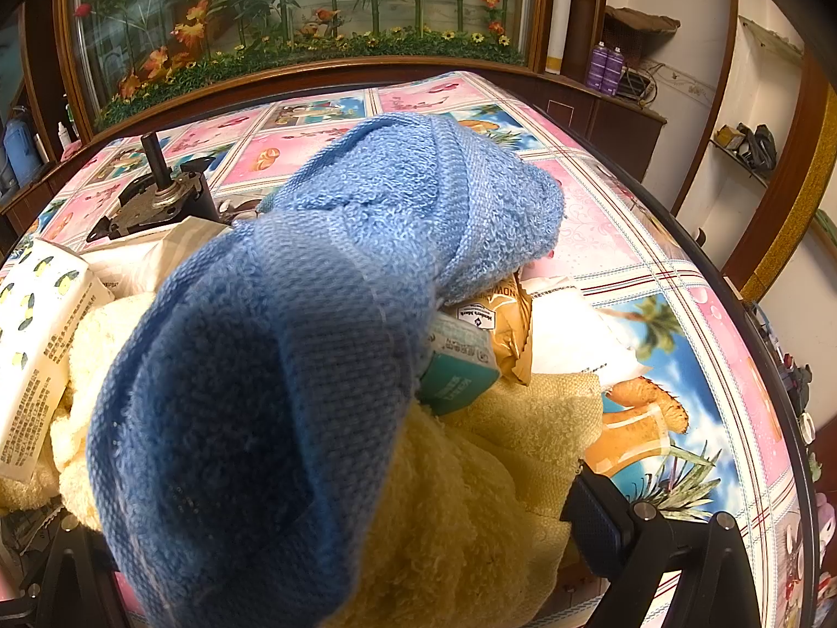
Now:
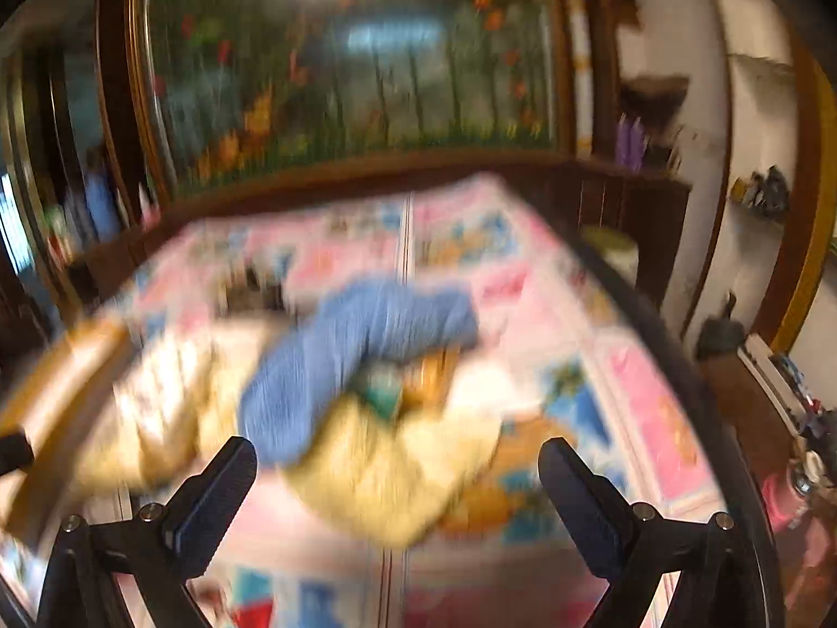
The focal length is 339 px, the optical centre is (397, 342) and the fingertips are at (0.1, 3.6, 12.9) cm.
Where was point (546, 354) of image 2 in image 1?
[623, 285]
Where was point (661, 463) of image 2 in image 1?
[762, 442]
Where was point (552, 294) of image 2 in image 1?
[604, 204]
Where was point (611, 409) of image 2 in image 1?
[714, 369]
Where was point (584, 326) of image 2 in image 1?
[654, 250]
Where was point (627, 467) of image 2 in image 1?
[737, 448]
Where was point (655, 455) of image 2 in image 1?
[757, 432]
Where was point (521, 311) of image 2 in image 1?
[572, 223]
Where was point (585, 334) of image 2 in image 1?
[658, 261]
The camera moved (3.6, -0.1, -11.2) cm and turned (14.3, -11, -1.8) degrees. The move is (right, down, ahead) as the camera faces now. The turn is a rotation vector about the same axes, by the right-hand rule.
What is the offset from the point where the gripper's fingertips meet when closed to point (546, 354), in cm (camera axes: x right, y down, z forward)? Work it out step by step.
Match in image 1: (623, 285)
Lens distortion: too large to triangulate
Depth ≈ 23.8 cm
Right of the camera ≈ 11.2 cm
Down from the camera ≈ 0.9 cm
Offset = (right, down, depth) - fingertips = (11.2, 0.9, 23.8) - (0.1, 3.6, 12.9) = (11.1, -2.7, 10.9) cm
Between the fingers? no
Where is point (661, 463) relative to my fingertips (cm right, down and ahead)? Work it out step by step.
Match in image 1: (762, 442)
Lens distortion: too large to triangulate
Depth ≈ 14.7 cm
Right of the camera ≈ 15.8 cm
Down from the camera ≈ 7.3 cm
Offset = (right, down, depth) - fingertips = (15.8, 7.3, 14.7) - (0.1, 3.6, 12.9) = (15.7, 3.7, 1.8) cm
Between the fingers? no
